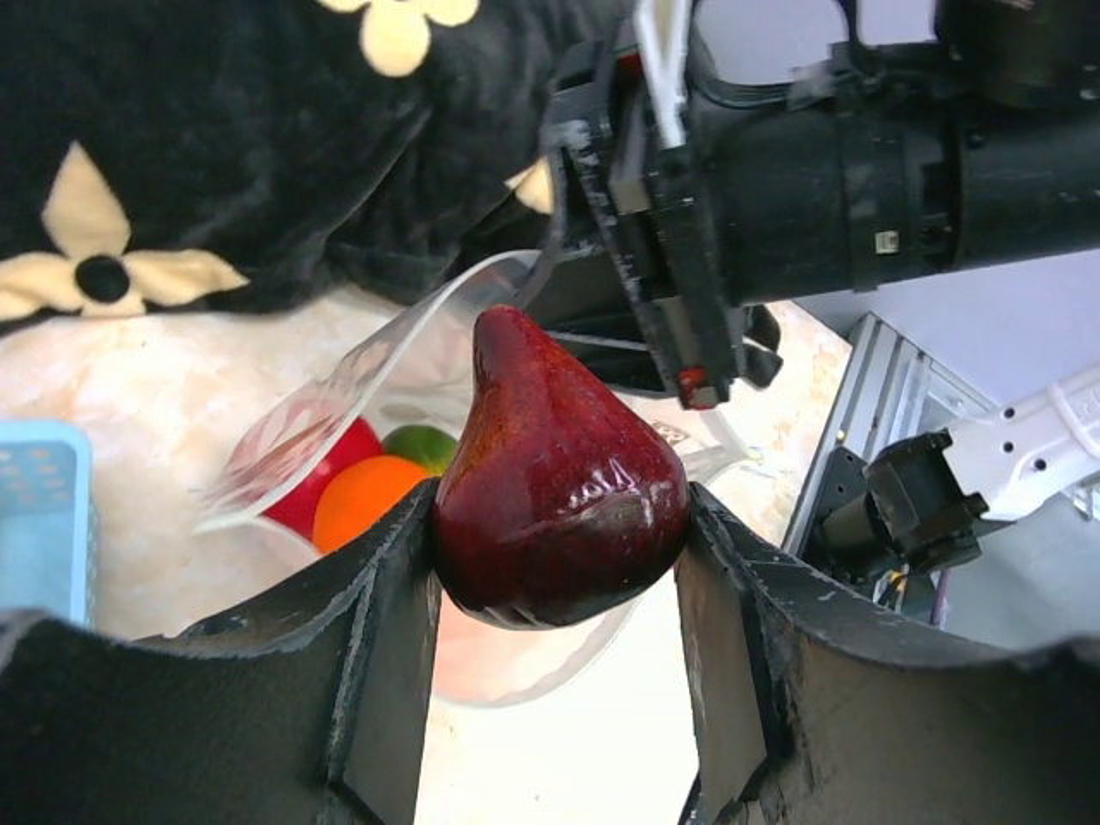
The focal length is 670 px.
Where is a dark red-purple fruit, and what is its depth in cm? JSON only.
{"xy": [562, 494], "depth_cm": 10.7}
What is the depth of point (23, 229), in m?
0.375
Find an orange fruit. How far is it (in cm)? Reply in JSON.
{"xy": [372, 485], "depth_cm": 30.8}
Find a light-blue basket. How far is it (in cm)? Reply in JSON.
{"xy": [47, 514], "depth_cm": 36.5}
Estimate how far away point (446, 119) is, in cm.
43.7
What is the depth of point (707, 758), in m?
0.112
